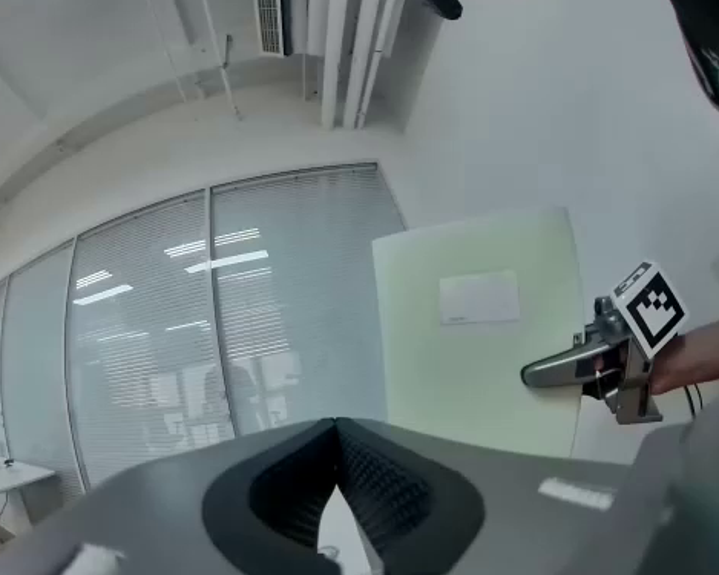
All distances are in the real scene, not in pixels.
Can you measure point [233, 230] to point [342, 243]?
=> 23.8 inches
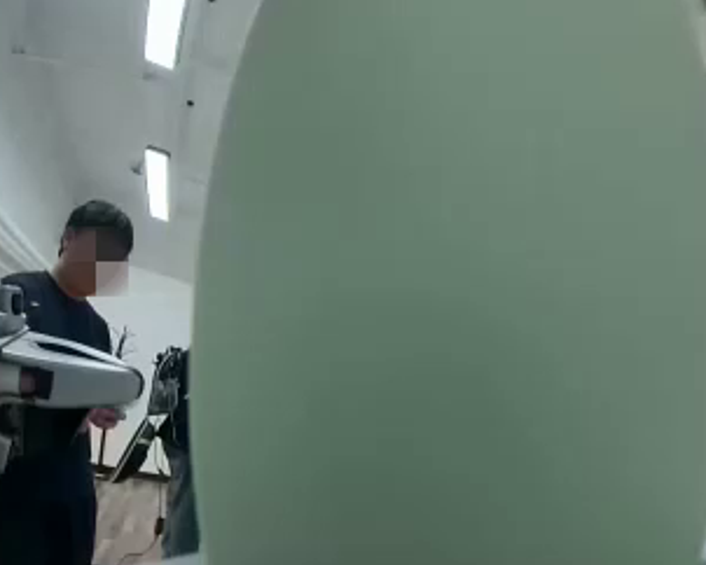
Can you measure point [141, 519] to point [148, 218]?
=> 132.0 inches
